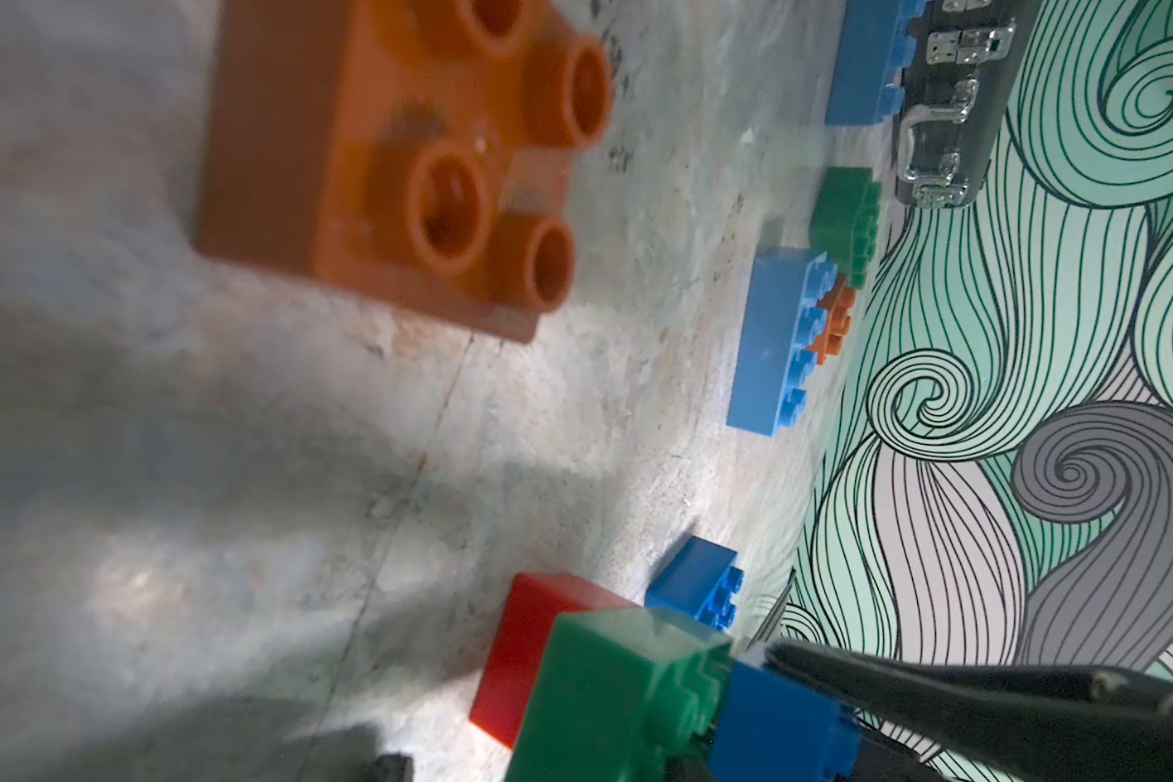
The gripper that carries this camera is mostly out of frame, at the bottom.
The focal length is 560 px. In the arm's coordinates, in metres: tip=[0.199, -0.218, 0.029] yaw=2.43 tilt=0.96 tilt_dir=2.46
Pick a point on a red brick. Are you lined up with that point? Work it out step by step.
Red brick: pixel (524, 647)
Where the gripper would land if lowered vertically: (534, 773)
Offset right in the image ~ 0.019 m
Offset up in the image ~ 0.002 m
Image right, in the arm's axes = (cos(yaw), sin(yaw)) = (cos(2.43), sin(2.43)) = (-0.757, 0.653)
Image up, in the arm's axes = (-sin(yaw), cos(yaw)) = (-0.653, -0.757)
Move = offset right * image right + offset up * image up = 0.019 * (-0.757, 0.653) + 0.002 * (-0.653, -0.757) = (-0.016, 0.011) m
Goal = tip + move = (0.199, -0.218) + (-0.016, 0.011) = (0.183, -0.207) m
Distance to move = sqrt((-0.016)**2 + 0.011**2) = 0.019 m
Lined up (within 0.02 m)? 0.019 < 0.02, so yes
